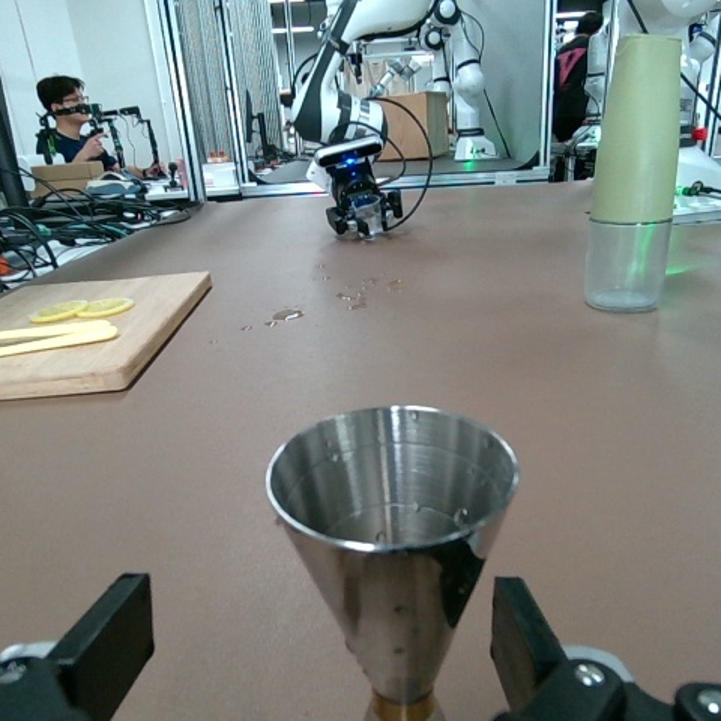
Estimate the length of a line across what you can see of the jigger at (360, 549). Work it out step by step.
True span: about 3.7 cm
Endpoints: (283, 525), (473, 586)
Span in pixels = sqrt((473 - 283)^2 + (586 - 525)^2) = 200 px
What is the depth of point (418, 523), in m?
0.129
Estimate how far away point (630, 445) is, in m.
0.334
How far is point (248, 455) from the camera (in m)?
0.346
